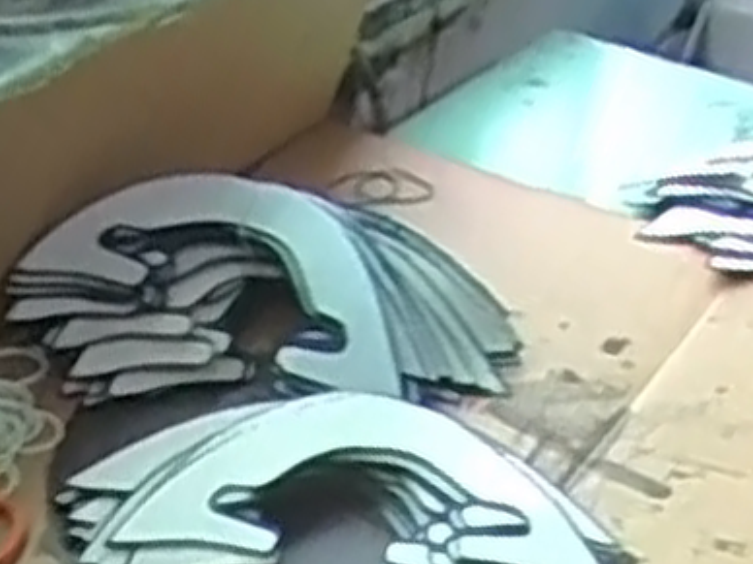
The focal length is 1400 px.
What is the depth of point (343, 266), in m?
0.847
